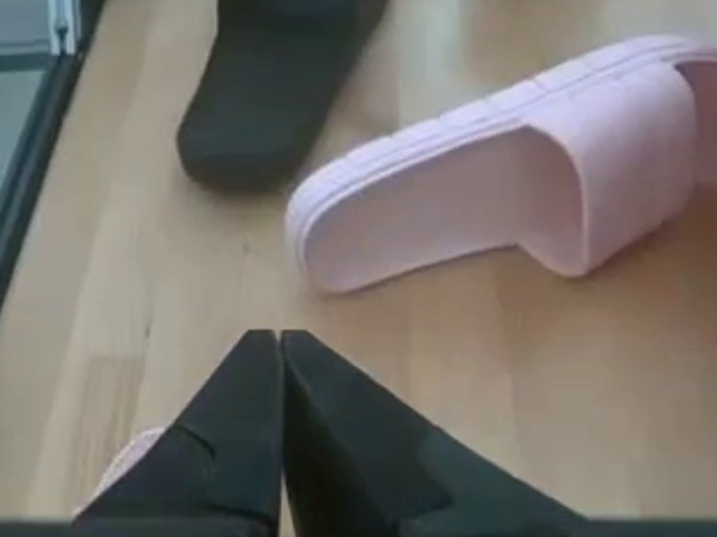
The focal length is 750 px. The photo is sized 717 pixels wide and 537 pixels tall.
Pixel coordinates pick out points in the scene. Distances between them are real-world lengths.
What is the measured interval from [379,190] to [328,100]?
0.143 meters

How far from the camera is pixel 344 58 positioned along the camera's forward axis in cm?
50.7

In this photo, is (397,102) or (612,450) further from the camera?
(397,102)

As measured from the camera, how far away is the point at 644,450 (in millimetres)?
374

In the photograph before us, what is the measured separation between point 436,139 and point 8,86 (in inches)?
76.40

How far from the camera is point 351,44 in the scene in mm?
510

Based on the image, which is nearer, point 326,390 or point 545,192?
point 326,390

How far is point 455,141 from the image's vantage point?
1.221ft

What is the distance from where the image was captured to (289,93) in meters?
0.478

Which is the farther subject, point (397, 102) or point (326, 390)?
point (397, 102)

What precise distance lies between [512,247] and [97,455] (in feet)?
0.828

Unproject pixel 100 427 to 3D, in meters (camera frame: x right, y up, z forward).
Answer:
(-0.135, -0.084, 0.379)

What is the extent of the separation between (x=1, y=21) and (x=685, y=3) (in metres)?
2.149

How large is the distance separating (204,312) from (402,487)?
1.202ft

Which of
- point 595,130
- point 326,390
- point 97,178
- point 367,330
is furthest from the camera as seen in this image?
point 97,178

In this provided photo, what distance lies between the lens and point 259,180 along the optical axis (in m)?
0.451

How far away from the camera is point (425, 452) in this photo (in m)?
0.072

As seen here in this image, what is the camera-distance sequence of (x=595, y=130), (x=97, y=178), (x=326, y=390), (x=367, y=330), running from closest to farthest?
1. (x=326, y=390)
2. (x=595, y=130)
3. (x=367, y=330)
4. (x=97, y=178)

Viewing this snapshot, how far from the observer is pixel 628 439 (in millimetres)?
377

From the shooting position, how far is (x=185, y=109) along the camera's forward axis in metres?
0.470

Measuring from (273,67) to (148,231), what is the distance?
0.138 meters

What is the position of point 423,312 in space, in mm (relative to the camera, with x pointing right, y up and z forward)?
(32, -23, 417)

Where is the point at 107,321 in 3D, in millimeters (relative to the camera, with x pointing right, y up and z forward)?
(-145, -31, 418)
